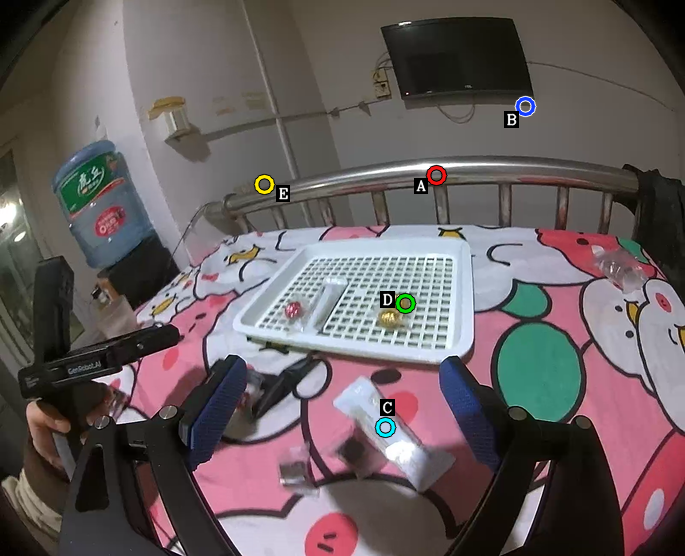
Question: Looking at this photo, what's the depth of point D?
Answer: around 32.4 cm

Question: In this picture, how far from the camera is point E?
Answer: around 99.2 cm

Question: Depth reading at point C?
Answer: around 20.2 cm

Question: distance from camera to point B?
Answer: around 89.6 cm

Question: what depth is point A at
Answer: around 47.0 cm

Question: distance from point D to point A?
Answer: around 30.4 cm

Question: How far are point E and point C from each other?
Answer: around 101.9 cm

